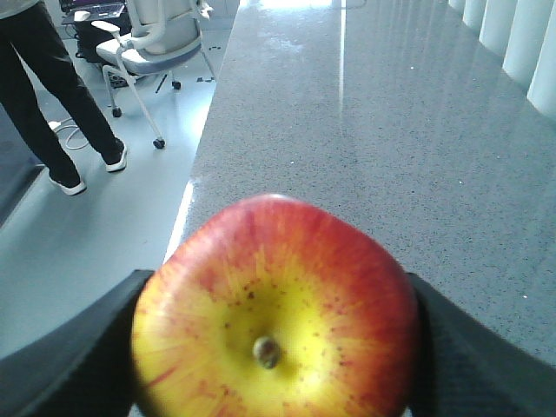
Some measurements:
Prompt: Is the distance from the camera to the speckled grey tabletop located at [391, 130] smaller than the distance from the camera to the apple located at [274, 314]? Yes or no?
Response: no

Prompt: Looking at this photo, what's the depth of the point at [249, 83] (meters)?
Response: 1.029 m

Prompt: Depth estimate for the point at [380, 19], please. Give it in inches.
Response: 50.5 in

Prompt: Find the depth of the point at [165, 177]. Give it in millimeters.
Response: 2223 mm

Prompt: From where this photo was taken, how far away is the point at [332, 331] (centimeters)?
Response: 9.0 cm

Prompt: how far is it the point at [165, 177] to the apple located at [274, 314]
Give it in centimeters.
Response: 220.9 cm

